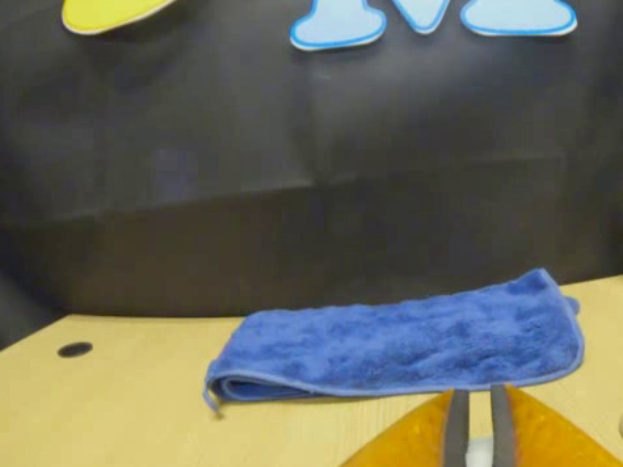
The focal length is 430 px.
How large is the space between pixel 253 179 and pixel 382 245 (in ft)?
0.552

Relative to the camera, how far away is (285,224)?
0.472 metres

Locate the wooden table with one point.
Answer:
(129, 463)

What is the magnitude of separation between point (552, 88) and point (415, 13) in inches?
7.89

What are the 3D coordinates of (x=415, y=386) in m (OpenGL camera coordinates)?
(0.068, -0.129, -0.283)

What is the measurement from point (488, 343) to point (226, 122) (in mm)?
379

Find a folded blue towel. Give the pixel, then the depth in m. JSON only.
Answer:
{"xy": [399, 346], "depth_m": 0.312}

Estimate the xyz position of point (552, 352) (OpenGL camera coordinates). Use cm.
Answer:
(17.0, -10.6, -25.9)

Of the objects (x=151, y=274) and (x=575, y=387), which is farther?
(x=151, y=274)

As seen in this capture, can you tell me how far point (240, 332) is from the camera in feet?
1.329

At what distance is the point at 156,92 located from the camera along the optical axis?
47.1 cm

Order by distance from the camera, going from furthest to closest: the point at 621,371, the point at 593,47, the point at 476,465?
the point at 593,47, the point at 621,371, the point at 476,465

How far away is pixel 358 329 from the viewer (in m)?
0.367

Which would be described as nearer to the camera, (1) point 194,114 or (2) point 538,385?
(2) point 538,385

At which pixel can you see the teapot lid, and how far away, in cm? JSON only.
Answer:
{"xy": [479, 462], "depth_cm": 8.7}

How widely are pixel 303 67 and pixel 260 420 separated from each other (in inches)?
15.85

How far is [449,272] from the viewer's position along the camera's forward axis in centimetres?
45.5

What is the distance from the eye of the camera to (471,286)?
1.494ft

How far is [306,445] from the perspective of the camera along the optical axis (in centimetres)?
24.0

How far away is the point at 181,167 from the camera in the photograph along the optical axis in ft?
1.560
